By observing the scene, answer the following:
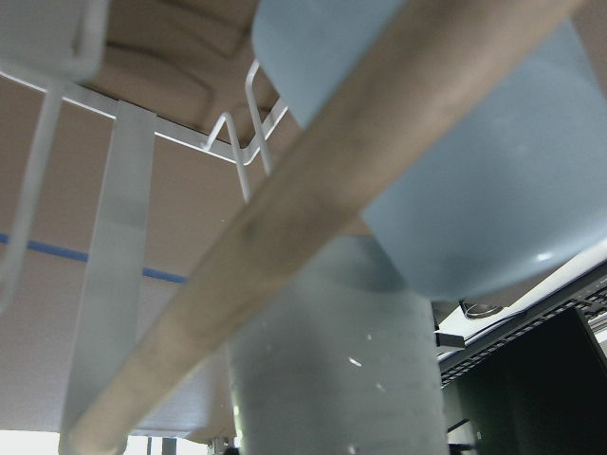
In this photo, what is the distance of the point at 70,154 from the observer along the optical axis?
253 mm

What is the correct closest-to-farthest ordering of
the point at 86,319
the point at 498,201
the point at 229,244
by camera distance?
1. the point at 229,244
2. the point at 498,201
3. the point at 86,319

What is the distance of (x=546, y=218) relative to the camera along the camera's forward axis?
0.285ft

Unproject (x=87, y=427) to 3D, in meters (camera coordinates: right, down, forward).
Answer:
(-0.057, 0.053, 0.114)

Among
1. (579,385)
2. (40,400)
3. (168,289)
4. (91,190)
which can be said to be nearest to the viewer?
(91,190)

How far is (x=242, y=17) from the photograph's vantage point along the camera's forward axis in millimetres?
208

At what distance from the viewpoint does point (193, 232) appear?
0.320 meters

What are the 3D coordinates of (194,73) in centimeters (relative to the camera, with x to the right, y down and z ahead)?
(-5.6, -7.9, 22.6)

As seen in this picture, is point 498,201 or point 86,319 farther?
point 86,319

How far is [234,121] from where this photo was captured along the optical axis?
0.826ft

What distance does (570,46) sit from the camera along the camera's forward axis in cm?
8.5

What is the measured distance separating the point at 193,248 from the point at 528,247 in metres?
0.276

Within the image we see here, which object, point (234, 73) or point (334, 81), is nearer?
point (334, 81)

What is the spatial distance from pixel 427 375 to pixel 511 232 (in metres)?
0.046

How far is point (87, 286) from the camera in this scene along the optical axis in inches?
6.14

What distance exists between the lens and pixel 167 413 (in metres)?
0.593

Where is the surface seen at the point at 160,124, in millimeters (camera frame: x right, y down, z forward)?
(-79, -56, 241)

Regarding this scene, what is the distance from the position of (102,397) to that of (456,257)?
9.1cm

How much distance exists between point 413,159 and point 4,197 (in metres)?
0.295

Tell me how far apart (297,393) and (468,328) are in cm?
71.2

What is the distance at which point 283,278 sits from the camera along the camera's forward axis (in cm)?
6.7

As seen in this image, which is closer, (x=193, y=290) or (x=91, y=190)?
(x=193, y=290)
